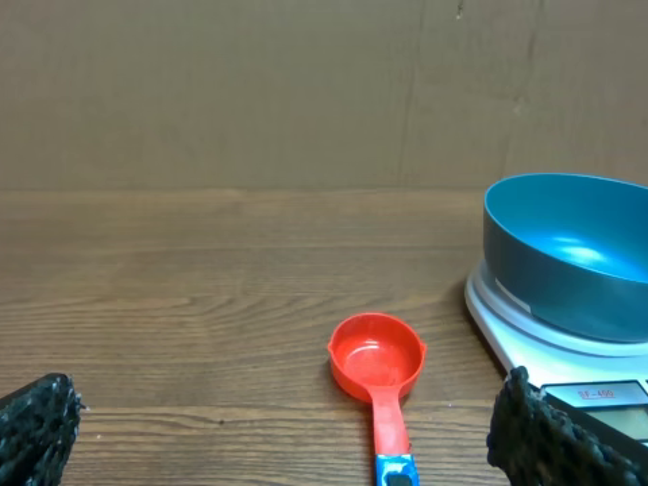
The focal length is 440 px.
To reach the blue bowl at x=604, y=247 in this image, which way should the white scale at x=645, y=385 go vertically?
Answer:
Up.
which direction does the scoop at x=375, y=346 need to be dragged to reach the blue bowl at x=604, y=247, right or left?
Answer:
Right.
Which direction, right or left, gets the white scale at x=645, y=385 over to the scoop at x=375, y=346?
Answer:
Left.
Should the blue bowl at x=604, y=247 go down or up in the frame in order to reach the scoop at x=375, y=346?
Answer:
Down.
